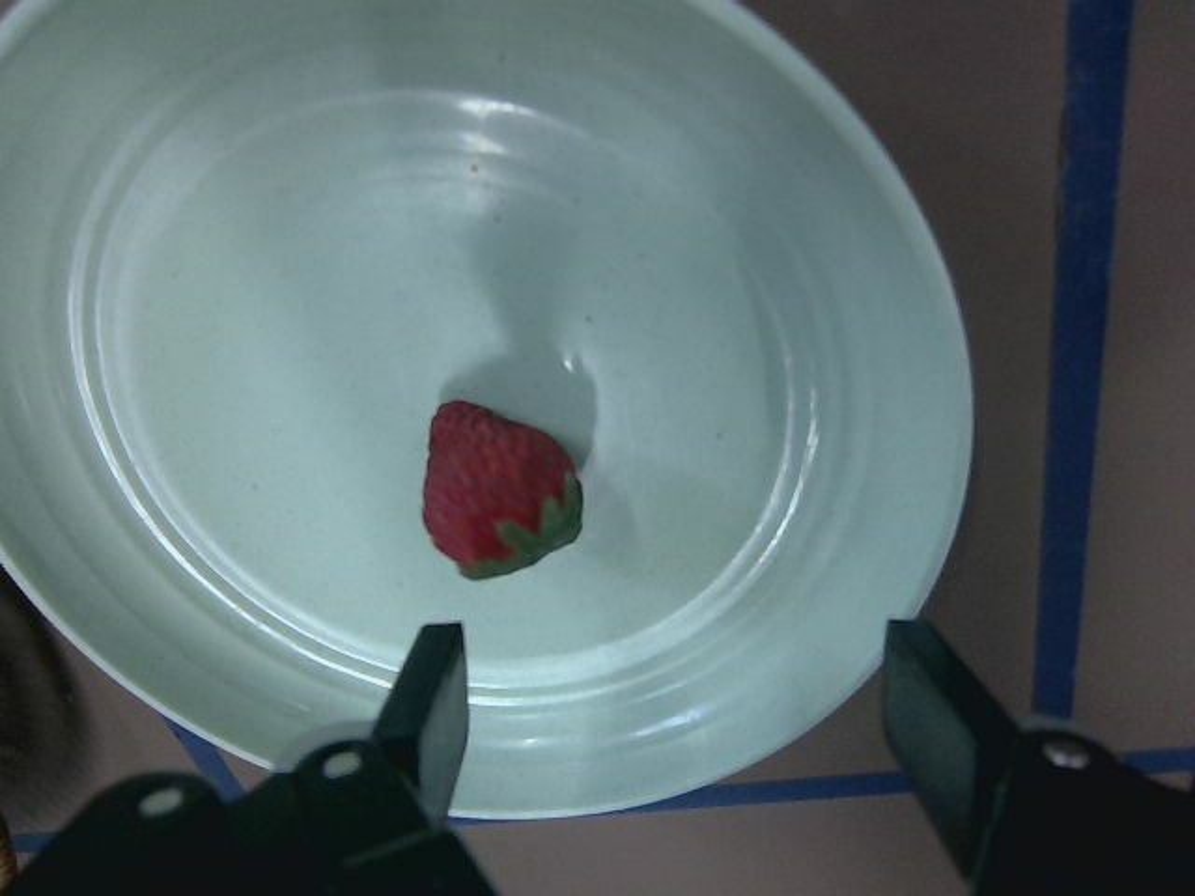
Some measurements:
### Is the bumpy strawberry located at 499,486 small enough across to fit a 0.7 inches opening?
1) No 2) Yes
1) No

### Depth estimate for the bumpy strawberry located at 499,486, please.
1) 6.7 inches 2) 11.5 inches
1) 6.7 inches

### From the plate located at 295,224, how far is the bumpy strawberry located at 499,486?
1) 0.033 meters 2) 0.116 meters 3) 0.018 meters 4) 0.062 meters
4) 0.062 meters

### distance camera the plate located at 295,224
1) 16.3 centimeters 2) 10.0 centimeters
1) 16.3 centimeters

